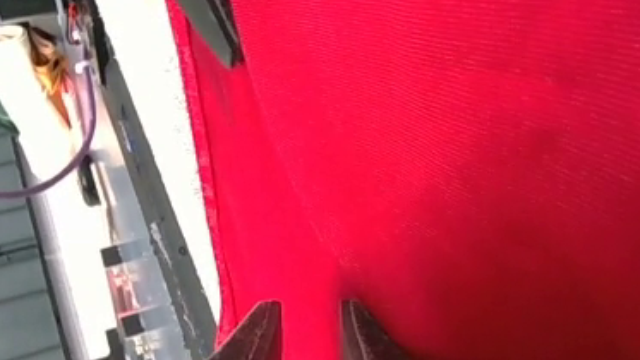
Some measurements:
You're trying to reach the red cloth located at (543, 112). Move left or right?
=> right
So how far away from us is the red cloth located at (543, 112) in this picture?
=> approximately 76 millimetres
